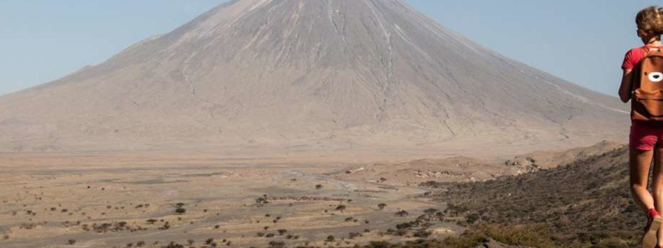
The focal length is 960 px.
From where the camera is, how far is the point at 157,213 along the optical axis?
5221 centimetres

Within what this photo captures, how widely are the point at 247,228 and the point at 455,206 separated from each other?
1428cm

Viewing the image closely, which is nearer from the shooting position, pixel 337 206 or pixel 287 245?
pixel 287 245

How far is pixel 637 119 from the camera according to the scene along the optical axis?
7.36 meters

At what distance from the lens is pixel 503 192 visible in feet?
193

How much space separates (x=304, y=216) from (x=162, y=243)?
11851 mm

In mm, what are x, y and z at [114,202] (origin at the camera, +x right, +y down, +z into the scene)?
(-13389, 4872, 59247)

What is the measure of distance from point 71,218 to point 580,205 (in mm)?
25775

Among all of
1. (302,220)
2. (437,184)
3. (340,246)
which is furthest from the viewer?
(437,184)

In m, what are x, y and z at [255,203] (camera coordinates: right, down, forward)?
(-4.59, 4.82, 58.07)

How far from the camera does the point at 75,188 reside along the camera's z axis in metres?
70.2

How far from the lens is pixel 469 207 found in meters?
52.0

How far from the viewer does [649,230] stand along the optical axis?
25.5 ft

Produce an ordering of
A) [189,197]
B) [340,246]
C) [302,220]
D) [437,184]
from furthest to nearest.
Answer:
[437,184] > [189,197] > [302,220] > [340,246]

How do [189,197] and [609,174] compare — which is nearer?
[609,174]

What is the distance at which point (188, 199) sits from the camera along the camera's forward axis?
2436 inches

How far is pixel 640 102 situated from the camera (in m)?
7.26

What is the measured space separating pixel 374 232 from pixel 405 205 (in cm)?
1490

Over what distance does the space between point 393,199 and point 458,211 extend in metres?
10.6

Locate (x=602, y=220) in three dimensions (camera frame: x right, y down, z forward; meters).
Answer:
(10.60, 3.78, 37.32)

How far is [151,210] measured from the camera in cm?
5387

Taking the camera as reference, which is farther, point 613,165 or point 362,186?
point 362,186

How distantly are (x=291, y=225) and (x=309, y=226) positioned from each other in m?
0.98
